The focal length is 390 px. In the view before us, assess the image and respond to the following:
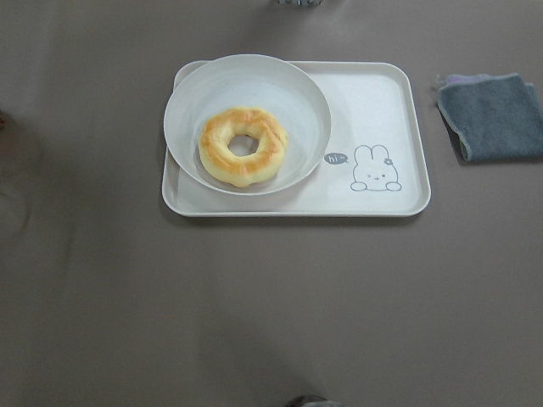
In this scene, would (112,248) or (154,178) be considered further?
(154,178)

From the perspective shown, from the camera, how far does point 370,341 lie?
1.297 ft

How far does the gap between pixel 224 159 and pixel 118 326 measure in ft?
0.672

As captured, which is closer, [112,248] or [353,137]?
[112,248]

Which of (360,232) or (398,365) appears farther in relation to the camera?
(360,232)

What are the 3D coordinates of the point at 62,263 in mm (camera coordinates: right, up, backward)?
(-224, -61, -421)

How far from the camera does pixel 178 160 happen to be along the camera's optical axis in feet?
1.477

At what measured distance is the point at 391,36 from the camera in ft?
1.876

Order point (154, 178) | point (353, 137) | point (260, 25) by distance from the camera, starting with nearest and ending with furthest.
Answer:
1. point (154, 178)
2. point (353, 137)
3. point (260, 25)

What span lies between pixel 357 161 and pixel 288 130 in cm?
9.4

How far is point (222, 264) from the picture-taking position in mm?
425

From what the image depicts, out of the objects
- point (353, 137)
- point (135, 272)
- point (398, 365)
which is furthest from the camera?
point (353, 137)

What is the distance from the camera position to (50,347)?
0.386 metres

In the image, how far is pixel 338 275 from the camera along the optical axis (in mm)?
422

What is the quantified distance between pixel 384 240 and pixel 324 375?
15.8 cm

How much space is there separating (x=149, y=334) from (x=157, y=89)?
0.311 metres

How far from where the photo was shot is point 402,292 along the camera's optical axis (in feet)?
1.367

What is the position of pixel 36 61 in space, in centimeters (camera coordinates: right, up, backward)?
(-32.2, 19.7, -53.6)

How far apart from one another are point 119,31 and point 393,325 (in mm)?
529

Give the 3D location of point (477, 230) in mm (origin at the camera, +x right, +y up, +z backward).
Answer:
(233, -28, -448)

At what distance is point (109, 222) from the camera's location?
44.1 centimetres

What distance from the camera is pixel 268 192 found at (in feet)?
1.428

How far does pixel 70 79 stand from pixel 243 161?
0.277 m
